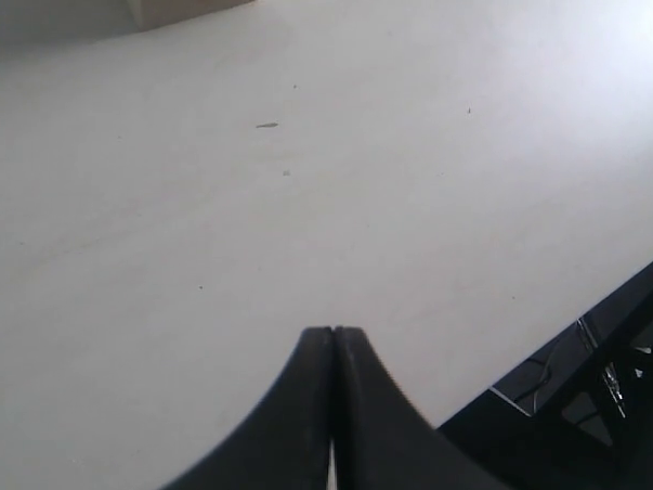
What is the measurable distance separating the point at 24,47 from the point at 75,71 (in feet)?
0.093

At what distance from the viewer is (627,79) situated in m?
0.442

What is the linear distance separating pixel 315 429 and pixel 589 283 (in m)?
0.373

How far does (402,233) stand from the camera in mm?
353

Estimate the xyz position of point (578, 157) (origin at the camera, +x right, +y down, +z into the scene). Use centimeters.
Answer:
(19.6, -6.8, 41.2)

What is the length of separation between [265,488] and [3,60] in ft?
1.029

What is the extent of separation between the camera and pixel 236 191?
0.322 m

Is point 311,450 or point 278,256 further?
point 278,256

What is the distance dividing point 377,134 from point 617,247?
210 mm

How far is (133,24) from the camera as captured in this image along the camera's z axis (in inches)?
12.51

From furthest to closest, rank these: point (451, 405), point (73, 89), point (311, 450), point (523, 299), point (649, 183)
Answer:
point (649, 183)
point (523, 299)
point (451, 405)
point (73, 89)
point (311, 450)

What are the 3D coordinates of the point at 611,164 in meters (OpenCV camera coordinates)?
(0.226, -0.064, 0.421)

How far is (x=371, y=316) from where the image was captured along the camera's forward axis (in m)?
0.337

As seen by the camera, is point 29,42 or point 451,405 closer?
point 29,42

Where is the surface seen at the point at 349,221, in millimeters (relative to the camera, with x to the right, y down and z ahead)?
(15, -15, 343)

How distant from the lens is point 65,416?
27.7cm

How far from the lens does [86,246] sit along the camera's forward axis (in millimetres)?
292

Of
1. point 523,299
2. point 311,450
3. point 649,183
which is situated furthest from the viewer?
point 649,183

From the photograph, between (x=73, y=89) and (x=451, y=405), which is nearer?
(x=73, y=89)

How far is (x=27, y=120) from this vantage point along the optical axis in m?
0.292

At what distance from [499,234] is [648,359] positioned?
0.679 feet

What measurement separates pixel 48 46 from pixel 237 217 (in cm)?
14.2

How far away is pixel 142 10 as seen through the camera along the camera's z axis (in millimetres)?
297
